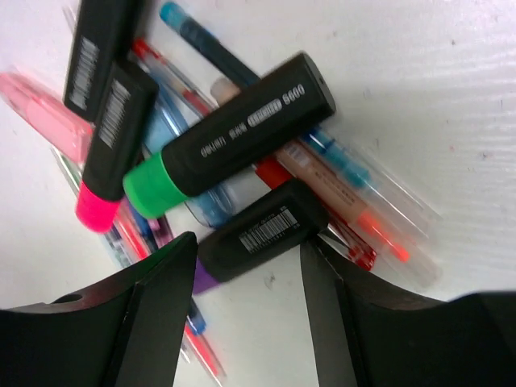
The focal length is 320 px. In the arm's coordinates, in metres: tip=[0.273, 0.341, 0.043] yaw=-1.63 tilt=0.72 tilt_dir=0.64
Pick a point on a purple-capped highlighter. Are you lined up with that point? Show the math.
Purple-capped highlighter: at (262, 230)
Going straight down, the gripper lands at: (248, 236)
Offset right in the picture ≈ 0.013 m
Offset up in the picture ≈ 0.011 m
Picture right, in the arm's axes = (cos(yaw), sin(yaw)) = (cos(-1.63), sin(-1.63)) = (-0.059, -0.998)
Picture up, in the arm's axes = (-sin(yaw), cos(yaw)) = (0.998, -0.059)
Move = offset right * picture right + offset up * picture up = 0.013 * (-0.059, -0.998) + 0.011 * (0.998, -0.059) = (0.010, -0.014) m
Goal = tip + move = (0.273, 0.341) + (0.010, -0.014) = (0.283, 0.327) m
Distance to move = sqrt(0.010^2 + (-0.014)^2) = 0.017 m
Lined up (within 0.02 m)? 0.017 < 0.02, so yes
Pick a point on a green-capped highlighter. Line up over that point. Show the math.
Green-capped highlighter: at (234, 141)
Going straight down, the gripper lands at: (248, 236)
Offset right in the picture ≈ 0.003 m
Offset up in the picture ≈ 0.047 m
Picture right, in the arm's axes = (cos(yaw), sin(yaw)) = (cos(-1.63), sin(-1.63)) = (-0.059, -0.998)
Picture up, in the arm's axes = (-sin(yaw), cos(yaw)) = (0.998, -0.059)
Move = offset right * picture right + offset up * picture up = 0.003 * (-0.059, -0.998) + 0.047 * (0.998, -0.059) = (0.047, -0.006) m
Goal = tip + move = (0.273, 0.341) + (0.047, -0.006) = (0.320, 0.335) m
Distance to move = sqrt(0.047^2 + (-0.006)^2) = 0.047 m
Lined up before moving (within 0.02 m)? 0.047 >= 0.02, so no
